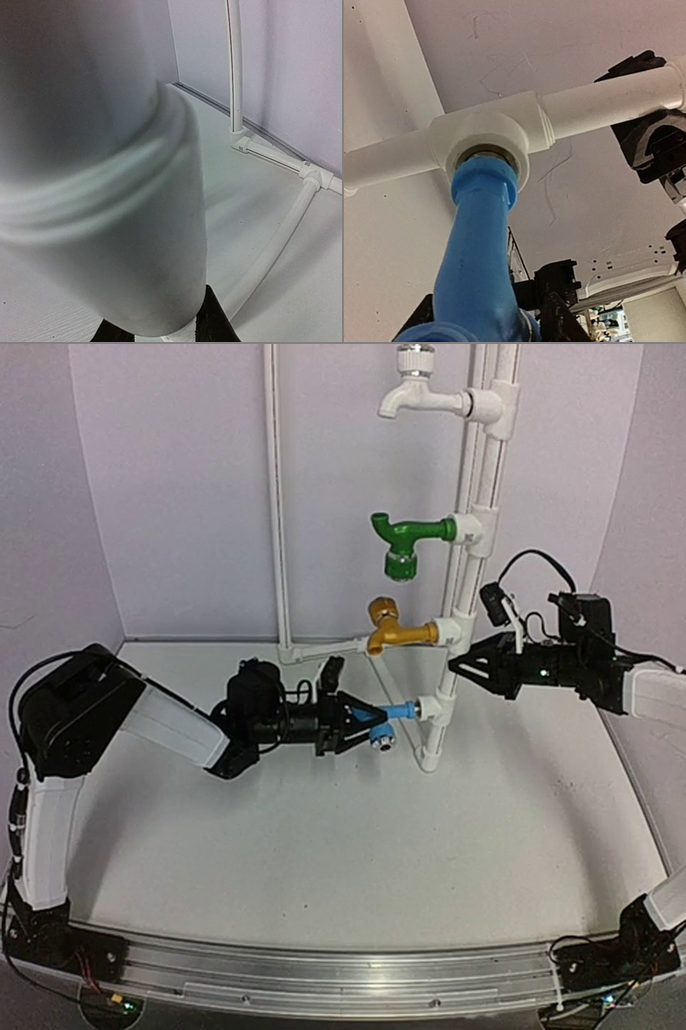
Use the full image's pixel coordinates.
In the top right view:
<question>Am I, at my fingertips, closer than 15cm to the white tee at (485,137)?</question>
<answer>Yes.</answer>
